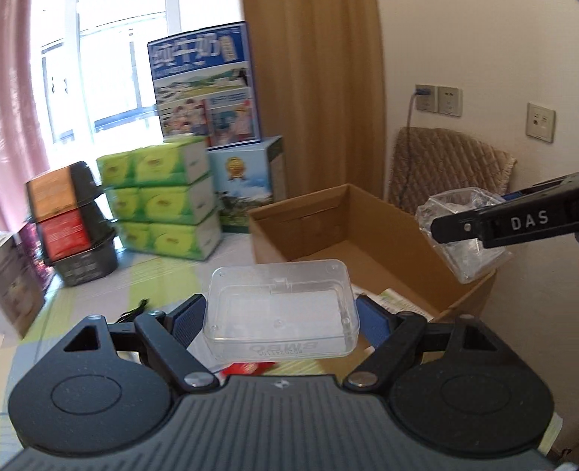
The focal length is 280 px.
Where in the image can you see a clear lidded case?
[281,311]

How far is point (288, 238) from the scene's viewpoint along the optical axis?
1.723ft

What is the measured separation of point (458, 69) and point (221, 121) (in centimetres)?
67.7

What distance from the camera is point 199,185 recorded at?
0.527 metres

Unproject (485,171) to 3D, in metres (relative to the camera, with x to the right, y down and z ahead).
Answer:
(0.519, -0.165, 0.592)

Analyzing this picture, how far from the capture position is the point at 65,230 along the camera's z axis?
17.58 inches

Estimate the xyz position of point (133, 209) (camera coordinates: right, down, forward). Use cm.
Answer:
(-34.9, -5.7, 55.4)

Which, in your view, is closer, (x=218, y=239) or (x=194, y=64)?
(x=194, y=64)

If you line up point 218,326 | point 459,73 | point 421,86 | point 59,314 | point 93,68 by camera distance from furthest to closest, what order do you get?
point 93,68 > point 421,86 > point 459,73 > point 59,314 > point 218,326

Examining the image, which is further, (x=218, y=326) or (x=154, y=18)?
(x=154, y=18)

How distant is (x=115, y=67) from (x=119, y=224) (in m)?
1.256

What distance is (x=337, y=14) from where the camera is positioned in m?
0.654

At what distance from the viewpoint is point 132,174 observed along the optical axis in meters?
0.507

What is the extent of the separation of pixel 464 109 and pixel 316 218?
1.868 ft

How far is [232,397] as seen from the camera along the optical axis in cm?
5.4

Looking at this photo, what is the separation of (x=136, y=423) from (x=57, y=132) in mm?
1701

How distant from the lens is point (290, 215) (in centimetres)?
50.4

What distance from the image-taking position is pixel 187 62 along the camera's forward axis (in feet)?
1.578
